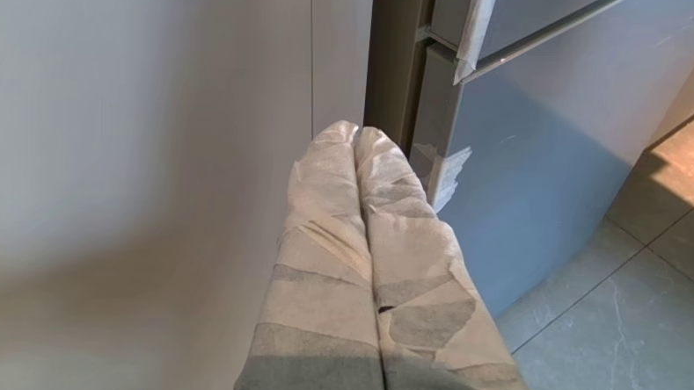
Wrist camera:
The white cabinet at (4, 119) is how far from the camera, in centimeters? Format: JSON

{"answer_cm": 34.9}

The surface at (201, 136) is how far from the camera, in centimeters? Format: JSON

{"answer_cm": 47.5}

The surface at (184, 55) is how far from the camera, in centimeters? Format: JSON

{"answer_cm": 41.0}

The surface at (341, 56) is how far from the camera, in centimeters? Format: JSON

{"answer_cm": 52.6}

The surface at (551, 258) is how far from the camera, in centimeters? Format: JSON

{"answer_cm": 121.0}

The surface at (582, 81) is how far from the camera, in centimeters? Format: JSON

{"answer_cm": 70.2}

